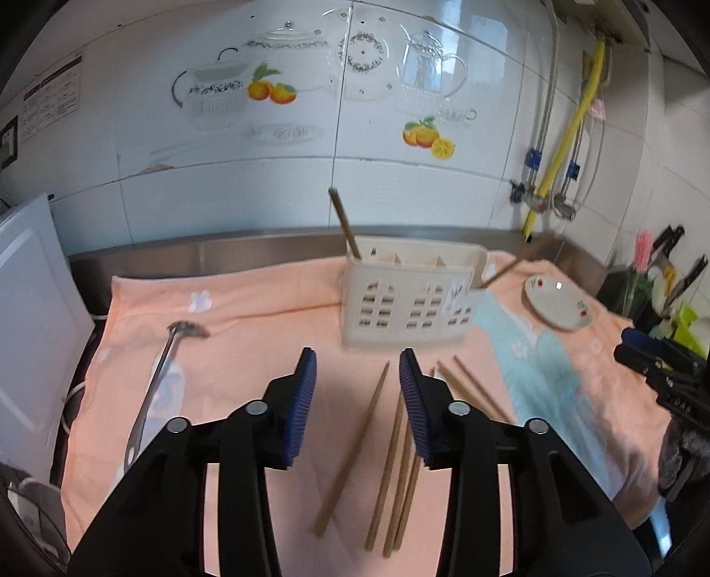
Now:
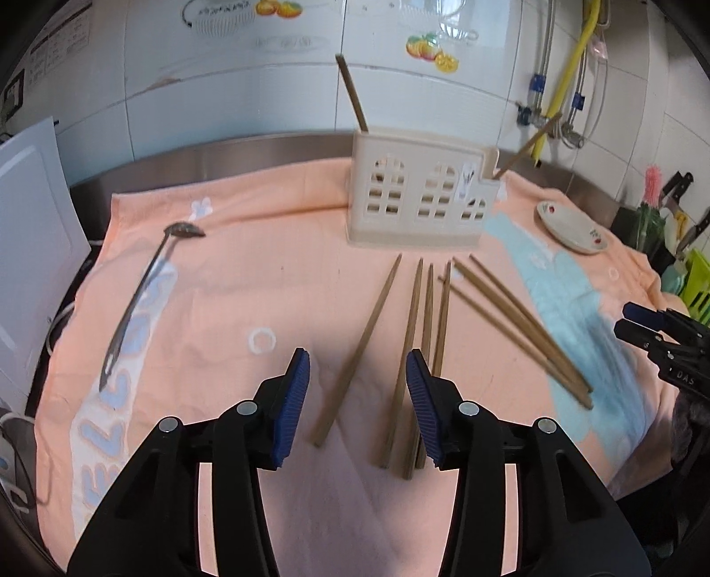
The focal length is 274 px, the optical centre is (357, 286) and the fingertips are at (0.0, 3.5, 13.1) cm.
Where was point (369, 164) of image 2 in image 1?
[362, 287]
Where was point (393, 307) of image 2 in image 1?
[381, 415]
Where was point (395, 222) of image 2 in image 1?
[385, 333]
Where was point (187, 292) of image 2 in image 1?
[197, 400]
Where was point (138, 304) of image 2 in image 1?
[152, 403]
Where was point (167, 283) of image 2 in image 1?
[177, 387]
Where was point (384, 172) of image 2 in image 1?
[376, 294]
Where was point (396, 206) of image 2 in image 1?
[385, 321]
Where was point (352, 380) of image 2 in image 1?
[345, 485]
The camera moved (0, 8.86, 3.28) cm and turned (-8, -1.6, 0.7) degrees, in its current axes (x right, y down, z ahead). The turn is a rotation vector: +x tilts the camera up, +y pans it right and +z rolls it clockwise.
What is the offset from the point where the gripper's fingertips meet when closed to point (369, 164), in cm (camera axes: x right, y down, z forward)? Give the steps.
Match in image 1: (362, 287)
Lens distortion: too large to triangulate
Depth by eye ≈ 27.1 cm
Right of the camera ≈ 1.3 cm
Down from the camera ≈ -13.0 cm
From the fingertips = (right, down, depth) - fingertips = (1.3, -13.0, 27.1) - (0.0, 3.5, 13.1) = (1.3, -16.5, 14.0) cm
Would the fingertips close on that exact spot? no
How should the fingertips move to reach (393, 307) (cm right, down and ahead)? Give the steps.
Match in image 1: (381, 415)
Lens distortion: too large to triangulate
Depth by eye ≈ 27.0 cm
Right of the camera = (x - centre x) × depth / focal length = (393 - 357) × 27.0 / 274 = 3.5 cm
Down from the camera = (y - centre y) × depth / focal length = (307 - 286) × 27.0 / 274 = 2.1 cm
From the fingertips = (right, down, depth) - fingertips = (3.5, 2.1, 27.0) - (0.0, 3.5, 13.1) = (3.5, -1.4, 13.9) cm
Would the fingertips close on that exact spot? no
